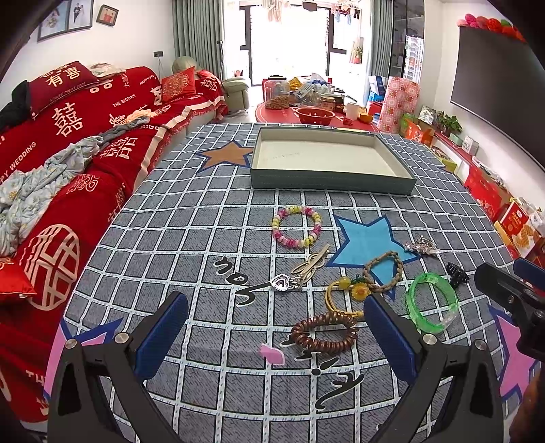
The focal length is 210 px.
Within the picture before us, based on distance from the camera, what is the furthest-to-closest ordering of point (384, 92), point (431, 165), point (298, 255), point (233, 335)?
point (384, 92)
point (431, 165)
point (298, 255)
point (233, 335)

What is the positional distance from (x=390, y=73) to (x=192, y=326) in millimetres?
3753

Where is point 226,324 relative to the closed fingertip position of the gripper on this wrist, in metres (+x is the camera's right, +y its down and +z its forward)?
(-0.046, 0.051, 0.052)

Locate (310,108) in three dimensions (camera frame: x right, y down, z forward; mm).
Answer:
(177, -615, 899)

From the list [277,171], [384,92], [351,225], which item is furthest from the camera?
[384,92]

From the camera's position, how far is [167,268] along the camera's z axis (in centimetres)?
22.5

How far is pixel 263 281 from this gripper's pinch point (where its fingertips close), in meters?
0.087

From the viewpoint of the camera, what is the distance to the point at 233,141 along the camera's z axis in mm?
466

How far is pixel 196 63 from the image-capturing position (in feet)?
7.032

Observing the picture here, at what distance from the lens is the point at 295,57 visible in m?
3.332

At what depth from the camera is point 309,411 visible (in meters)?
0.124

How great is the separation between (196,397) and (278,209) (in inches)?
9.72

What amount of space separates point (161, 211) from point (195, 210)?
62mm

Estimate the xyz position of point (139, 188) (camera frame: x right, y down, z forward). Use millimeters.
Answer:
(-261, -86, 339)

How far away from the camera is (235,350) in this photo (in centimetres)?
16.3

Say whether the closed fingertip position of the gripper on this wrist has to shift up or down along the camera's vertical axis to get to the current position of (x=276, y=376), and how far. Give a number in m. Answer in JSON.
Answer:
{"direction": "down", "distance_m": 0.086}

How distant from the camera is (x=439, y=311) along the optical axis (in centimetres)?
17.6

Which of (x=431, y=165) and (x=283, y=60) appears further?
(x=283, y=60)

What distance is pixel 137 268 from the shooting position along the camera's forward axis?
22.5 cm

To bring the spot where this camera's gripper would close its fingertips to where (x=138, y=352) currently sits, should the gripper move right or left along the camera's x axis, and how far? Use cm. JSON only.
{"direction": "left", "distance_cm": 5.0}

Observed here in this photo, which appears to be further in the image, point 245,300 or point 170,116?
point 170,116

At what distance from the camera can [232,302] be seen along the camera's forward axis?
19.8 cm

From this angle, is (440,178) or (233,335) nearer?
(233,335)

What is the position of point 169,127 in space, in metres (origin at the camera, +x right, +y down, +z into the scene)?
(-0.659, -0.660, 1.074)

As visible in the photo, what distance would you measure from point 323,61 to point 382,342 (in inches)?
200.93

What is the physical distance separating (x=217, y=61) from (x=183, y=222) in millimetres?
3403

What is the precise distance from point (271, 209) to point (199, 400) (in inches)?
9.77
